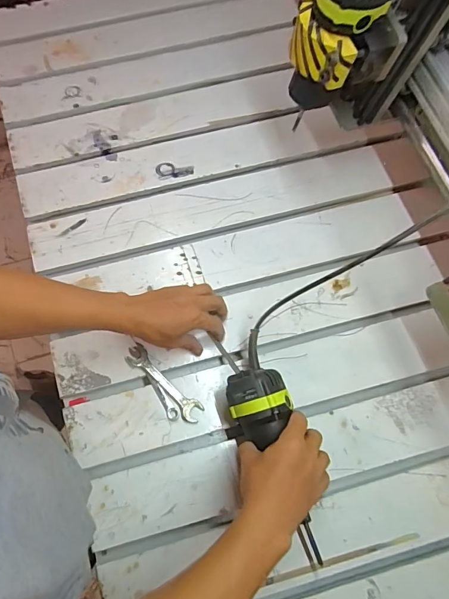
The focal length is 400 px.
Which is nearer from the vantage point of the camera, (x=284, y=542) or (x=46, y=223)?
(x=284, y=542)

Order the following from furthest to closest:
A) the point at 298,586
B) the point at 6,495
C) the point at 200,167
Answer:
the point at 200,167 → the point at 298,586 → the point at 6,495

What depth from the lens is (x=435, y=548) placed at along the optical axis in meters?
0.55

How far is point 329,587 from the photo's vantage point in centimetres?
50.4

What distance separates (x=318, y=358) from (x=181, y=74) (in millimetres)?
574

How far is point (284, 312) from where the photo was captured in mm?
637

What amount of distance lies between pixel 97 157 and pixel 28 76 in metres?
0.22

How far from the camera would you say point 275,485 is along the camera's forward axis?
0.41m

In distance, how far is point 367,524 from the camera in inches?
21.43

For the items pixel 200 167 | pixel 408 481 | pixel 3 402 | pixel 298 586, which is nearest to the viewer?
pixel 3 402

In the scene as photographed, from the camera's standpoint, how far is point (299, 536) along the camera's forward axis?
52.4cm

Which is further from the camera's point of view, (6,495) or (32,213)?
(32,213)

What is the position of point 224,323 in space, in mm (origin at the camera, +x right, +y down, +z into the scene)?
(-5, 39, 612)

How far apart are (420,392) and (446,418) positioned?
0.05 meters

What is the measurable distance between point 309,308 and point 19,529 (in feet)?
1.64

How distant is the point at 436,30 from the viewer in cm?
52.8

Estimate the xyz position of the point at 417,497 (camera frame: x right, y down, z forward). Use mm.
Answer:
(251, 269, 569)

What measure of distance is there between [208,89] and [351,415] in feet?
2.04

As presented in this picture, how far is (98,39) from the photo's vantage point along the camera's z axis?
79.4cm

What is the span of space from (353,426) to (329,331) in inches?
5.58

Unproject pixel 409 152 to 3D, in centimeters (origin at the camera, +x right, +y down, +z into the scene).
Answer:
(31.1, -25.2, 79.6)

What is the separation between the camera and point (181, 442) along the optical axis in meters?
0.56
